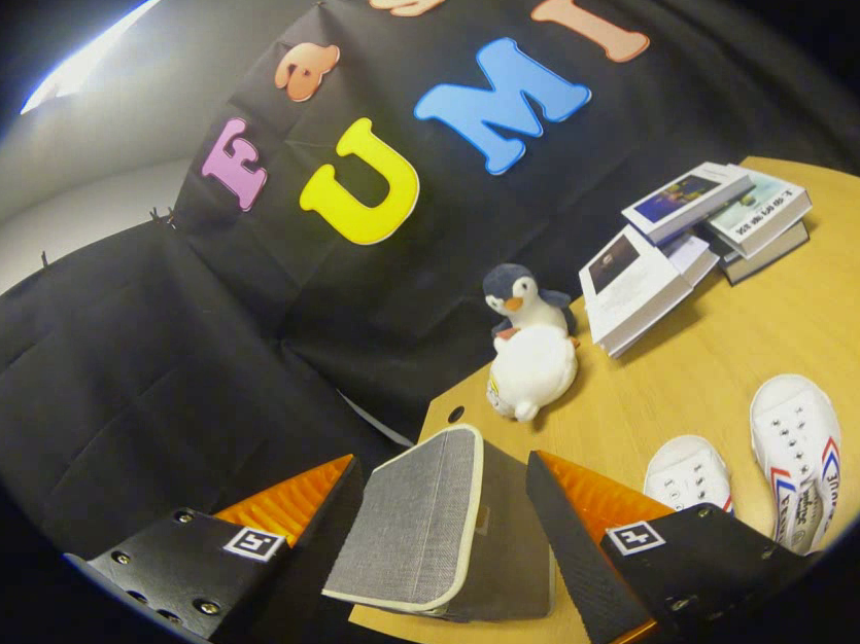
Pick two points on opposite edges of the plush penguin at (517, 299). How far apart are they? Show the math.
Real size ≈ 16.2 cm
Endpoints: (486, 300), (571, 298)
Size in the image = √((571 - 486)² + (300 - 298)²) = 85 px
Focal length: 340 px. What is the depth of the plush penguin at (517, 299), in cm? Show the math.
Depth = focal length × real size / size in the image = 340 × 16.2 / 85 = 64.8 cm
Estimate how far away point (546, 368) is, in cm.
50.8
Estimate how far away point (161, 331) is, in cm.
78.5
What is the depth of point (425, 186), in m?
0.75
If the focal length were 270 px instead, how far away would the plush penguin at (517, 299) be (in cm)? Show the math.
Depth = focal length × real size / size in the image = 270 × 16.2 / 85 = 51.5 cm
